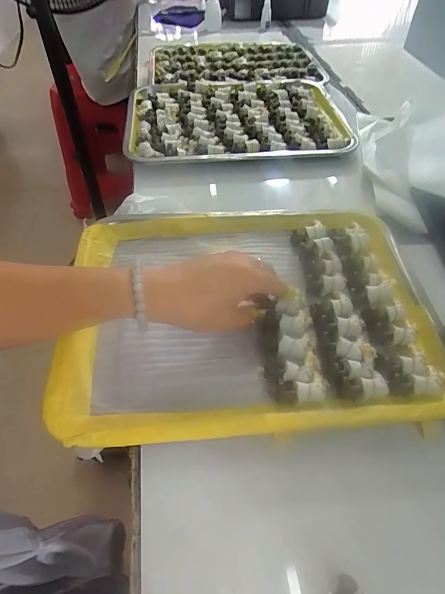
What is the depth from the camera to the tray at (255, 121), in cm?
59.1
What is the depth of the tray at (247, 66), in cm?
74.3
